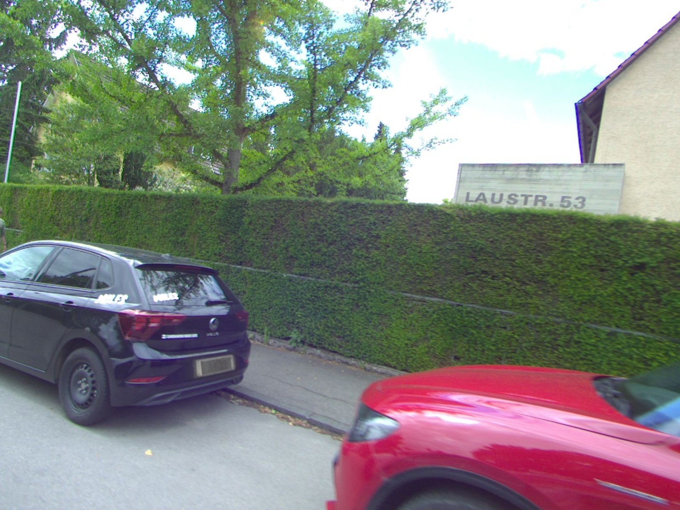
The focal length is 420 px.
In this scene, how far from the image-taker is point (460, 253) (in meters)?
5.54

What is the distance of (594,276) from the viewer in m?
4.85

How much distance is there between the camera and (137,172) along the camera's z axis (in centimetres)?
1705

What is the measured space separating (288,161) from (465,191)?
5667mm

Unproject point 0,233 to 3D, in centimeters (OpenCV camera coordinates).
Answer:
(-814, -50, 959)

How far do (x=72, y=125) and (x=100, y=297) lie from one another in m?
14.4

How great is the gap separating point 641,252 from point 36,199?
12.7 metres

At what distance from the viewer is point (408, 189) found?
3263cm

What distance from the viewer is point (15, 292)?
3.49m

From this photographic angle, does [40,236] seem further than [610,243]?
Yes

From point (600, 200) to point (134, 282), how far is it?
400 inches

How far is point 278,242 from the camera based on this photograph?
691 cm

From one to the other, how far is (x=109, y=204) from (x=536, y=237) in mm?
8495

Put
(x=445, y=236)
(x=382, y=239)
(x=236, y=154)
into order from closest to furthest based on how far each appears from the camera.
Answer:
(x=445, y=236)
(x=382, y=239)
(x=236, y=154)

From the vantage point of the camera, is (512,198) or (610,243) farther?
(512,198)

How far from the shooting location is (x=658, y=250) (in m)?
4.58

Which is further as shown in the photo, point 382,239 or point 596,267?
point 382,239

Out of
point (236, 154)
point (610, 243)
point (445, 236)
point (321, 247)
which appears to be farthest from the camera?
point (236, 154)

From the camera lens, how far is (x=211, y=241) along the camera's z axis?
7617 mm

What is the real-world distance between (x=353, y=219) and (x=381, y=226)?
47 centimetres

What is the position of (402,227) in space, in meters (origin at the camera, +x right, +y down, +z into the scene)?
(0.86, -0.37, 5.92)

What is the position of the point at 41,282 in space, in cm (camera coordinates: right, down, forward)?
(-282, 25, 378)

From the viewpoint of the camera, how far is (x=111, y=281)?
11.3 feet
